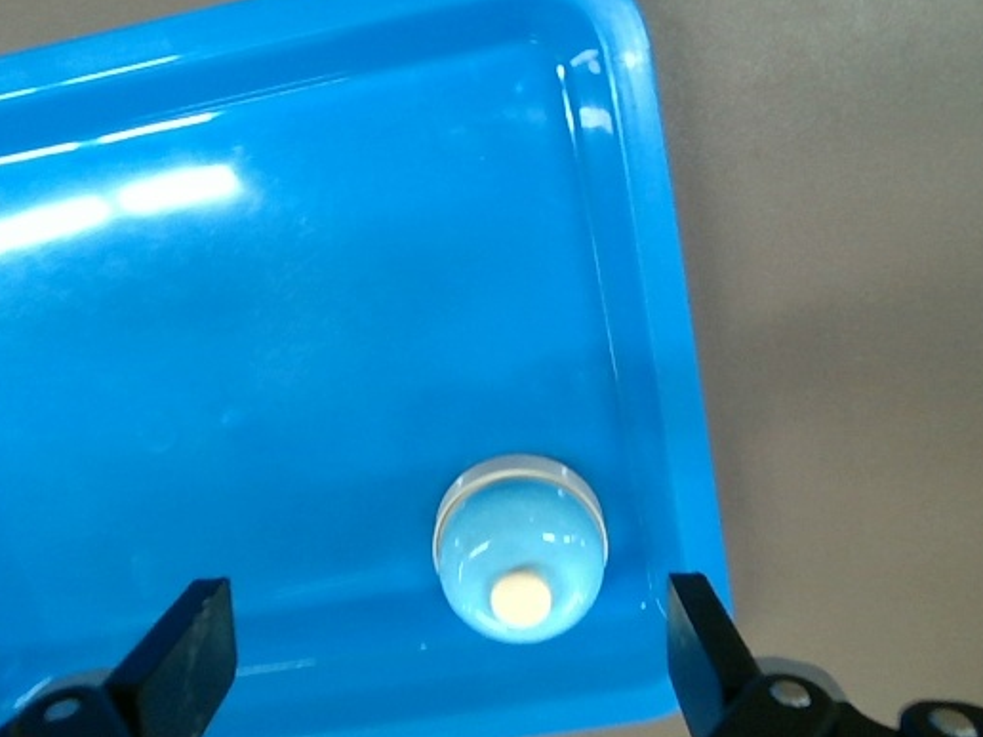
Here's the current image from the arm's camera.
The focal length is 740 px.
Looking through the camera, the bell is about 9.5 inches away.
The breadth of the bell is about 2.4 inches.
